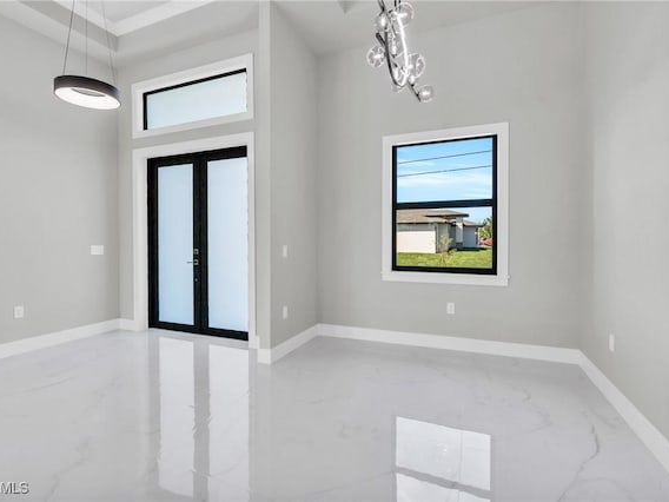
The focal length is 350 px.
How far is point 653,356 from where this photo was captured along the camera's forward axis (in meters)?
2.13

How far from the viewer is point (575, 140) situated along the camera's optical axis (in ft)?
11.1

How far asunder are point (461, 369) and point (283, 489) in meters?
2.17

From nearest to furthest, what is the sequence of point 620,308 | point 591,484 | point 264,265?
point 591,484 < point 620,308 < point 264,265

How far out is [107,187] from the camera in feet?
15.2

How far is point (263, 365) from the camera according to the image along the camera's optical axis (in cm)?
342

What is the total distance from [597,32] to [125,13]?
4814mm

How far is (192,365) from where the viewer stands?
3375mm

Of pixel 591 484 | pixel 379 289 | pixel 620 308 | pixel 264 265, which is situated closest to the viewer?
pixel 591 484

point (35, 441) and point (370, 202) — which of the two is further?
point (370, 202)

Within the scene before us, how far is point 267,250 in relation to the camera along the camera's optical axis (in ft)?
11.5

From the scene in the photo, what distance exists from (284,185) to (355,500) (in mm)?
2835

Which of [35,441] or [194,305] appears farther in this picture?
[194,305]

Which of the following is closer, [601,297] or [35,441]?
[35,441]

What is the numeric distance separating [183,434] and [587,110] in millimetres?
4165

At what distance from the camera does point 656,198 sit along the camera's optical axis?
210cm

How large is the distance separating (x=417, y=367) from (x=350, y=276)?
135cm

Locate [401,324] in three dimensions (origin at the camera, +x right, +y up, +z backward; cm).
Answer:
(76, -84, -408)

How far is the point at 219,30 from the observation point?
12.8 feet

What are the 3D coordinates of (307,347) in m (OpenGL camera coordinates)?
(-0.30, -1.09, -4.00)

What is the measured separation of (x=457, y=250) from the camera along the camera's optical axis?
3.93 metres

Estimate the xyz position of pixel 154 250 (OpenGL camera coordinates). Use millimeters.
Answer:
(-2444, 7, -4739)

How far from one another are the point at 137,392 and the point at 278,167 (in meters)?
2.36
